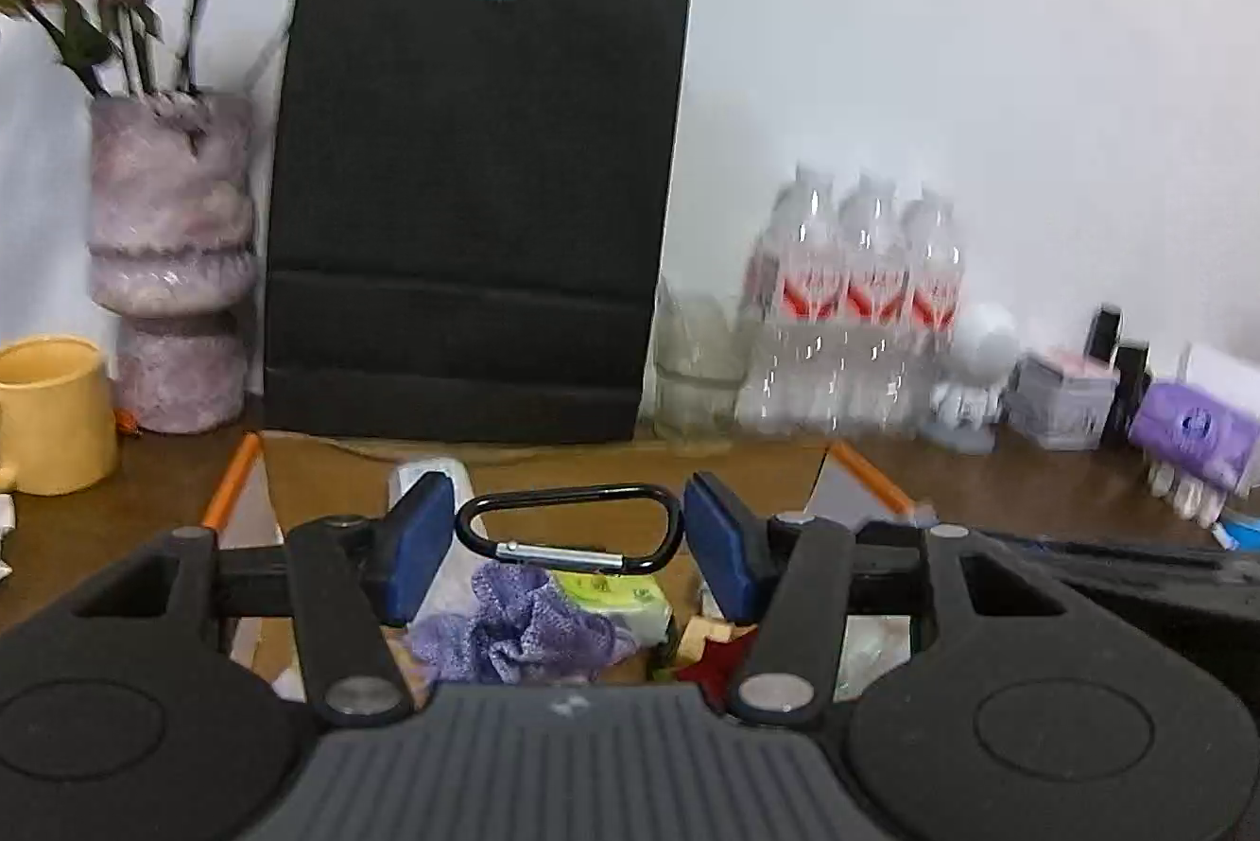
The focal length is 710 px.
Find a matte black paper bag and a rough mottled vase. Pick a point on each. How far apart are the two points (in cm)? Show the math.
Matte black paper bag: pixel (473, 174), depth ≈ 42.5 cm
Rough mottled vase: pixel (174, 212), depth ≈ 39.6 cm
Gap in the image plane ≈ 19.4 cm
Depth gap = 42.5 - 39.6 = 2.9 cm
Total distance = sqrt(gap in the image plane^2 + depth gap^2) = sqrt(19.4^2 + 2.9^2) = 19.6 cm
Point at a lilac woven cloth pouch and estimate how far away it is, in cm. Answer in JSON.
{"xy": [526, 631], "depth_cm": 18.5}
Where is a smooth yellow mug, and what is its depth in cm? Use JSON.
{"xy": [43, 405], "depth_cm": 32.9}
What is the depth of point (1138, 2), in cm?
54.5
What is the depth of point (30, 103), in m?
0.467
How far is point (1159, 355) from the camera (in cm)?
67.5
